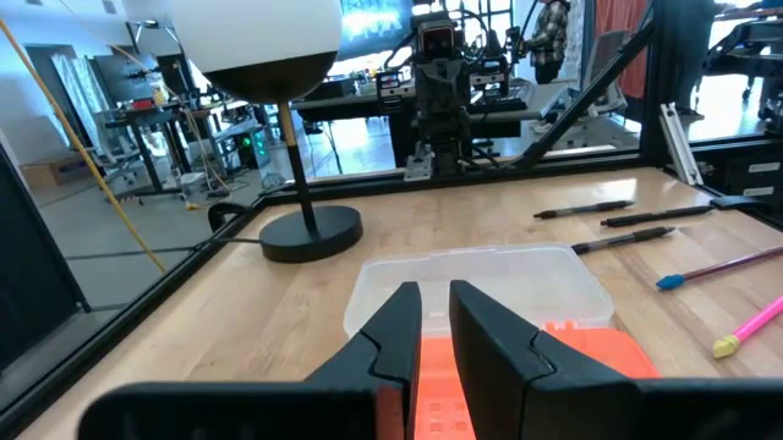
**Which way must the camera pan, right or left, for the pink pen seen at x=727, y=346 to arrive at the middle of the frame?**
right

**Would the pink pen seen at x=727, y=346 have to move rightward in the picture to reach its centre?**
no

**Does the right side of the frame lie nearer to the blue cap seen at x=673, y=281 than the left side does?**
yes

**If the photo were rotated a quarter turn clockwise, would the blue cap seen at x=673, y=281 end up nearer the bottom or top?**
bottom

